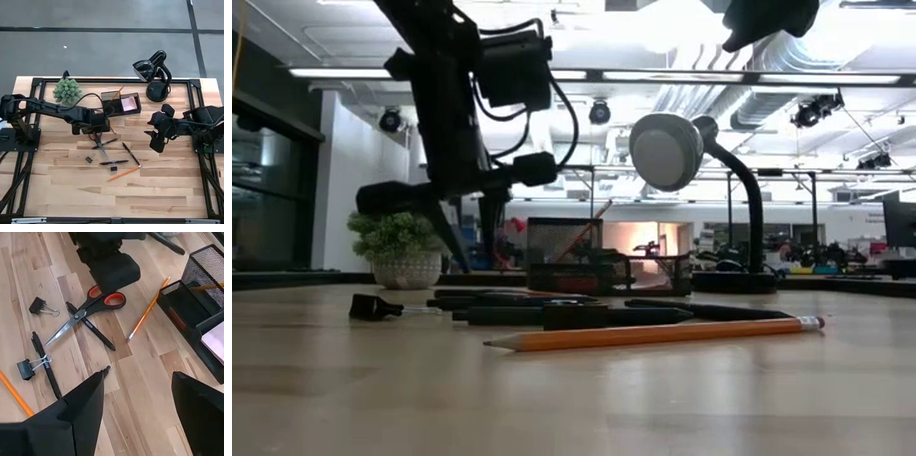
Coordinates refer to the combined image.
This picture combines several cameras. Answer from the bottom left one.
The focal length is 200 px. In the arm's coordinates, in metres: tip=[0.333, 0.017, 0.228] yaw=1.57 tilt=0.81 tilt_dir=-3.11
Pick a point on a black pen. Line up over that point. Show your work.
Black pen: at (90, 325)
Where the gripper would land: (134, 420)
Offset right in the picture ≈ -0.079 m
Offset up in the picture ≈ 0.167 m
Picture right, in the arm's axes = (cos(yaw), sin(yaw)) = (cos(1.57), sin(1.57)) = (0.001, 1.000)
Picture up, in the arm's axes = (-sin(yaw), cos(yaw)) = (-1.000, 0.001)
Move = offset right * picture right + offset up * picture up = -0.079 * (0.001, 1.000) + 0.167 * (-1.000, 0.001) = (-0.167, -0.079) m
Goal = tip + move = (0.333, 0.017) + (-0.167, -0.079) = (0.166, -0.062) m
Length of the move = sqrt((-0.167)^2 + (-0.079)^2) = 0.185 m
Lined up to begin with (within 0.02 m)? 0.185 >= 0.02, so no
